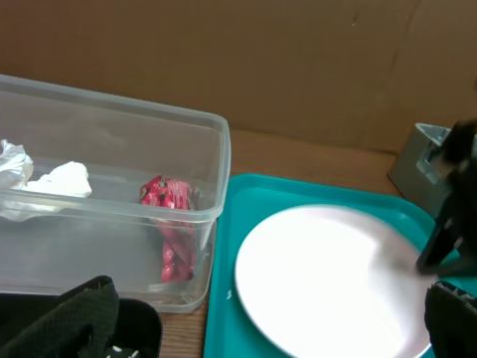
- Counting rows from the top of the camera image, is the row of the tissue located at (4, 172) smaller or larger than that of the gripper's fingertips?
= smaller
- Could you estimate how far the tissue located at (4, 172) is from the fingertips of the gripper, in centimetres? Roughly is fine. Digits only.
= 27
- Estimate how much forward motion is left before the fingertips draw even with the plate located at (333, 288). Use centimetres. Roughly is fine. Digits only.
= 17
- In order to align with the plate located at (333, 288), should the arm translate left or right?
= right
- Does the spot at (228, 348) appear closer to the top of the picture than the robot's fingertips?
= no
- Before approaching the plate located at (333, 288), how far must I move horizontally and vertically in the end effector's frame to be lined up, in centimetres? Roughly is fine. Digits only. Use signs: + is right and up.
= 6, -16
